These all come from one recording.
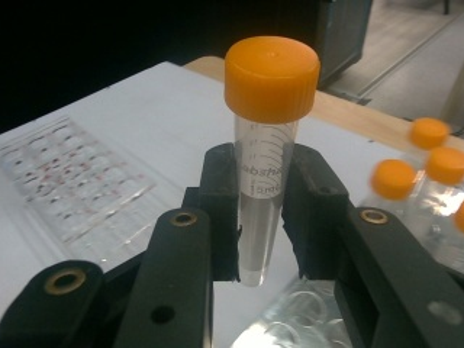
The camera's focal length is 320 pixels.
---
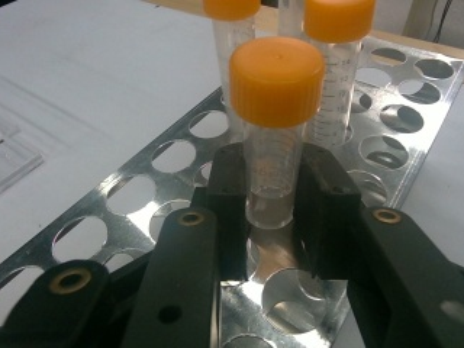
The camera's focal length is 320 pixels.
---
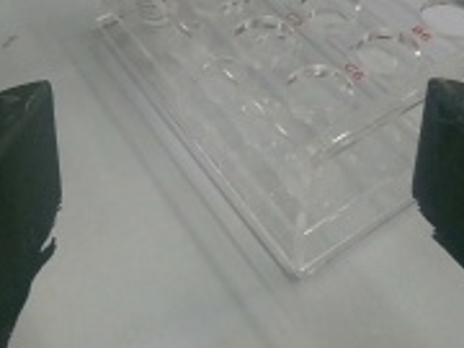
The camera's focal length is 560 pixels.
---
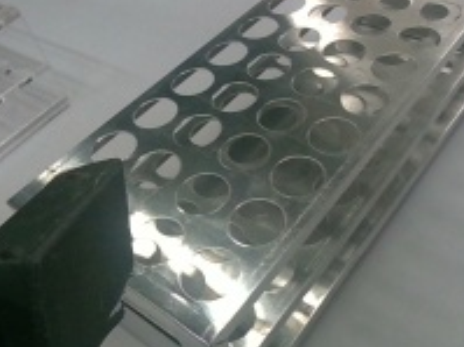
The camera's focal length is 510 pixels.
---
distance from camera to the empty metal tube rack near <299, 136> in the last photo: 188 mm
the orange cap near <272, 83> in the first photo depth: 59 mm
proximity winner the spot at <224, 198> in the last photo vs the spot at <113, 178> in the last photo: the spot at <113, 178> in the last photo
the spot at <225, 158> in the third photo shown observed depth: 212 mm
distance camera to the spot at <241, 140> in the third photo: 186 mm
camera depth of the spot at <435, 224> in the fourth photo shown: 238 mm
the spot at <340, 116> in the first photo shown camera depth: 462 mm
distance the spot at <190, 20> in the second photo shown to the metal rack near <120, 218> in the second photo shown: 334 mm
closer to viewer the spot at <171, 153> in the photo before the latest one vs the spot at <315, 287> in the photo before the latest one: the spot at <315, 287> in the photo before the latest one
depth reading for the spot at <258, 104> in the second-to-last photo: 143 mm
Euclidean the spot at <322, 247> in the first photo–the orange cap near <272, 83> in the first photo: 42 mm
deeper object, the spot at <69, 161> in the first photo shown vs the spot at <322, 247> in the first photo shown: the spot at <69, 161> in the first photo shown
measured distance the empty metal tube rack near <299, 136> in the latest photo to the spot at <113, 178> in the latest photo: 108 mm
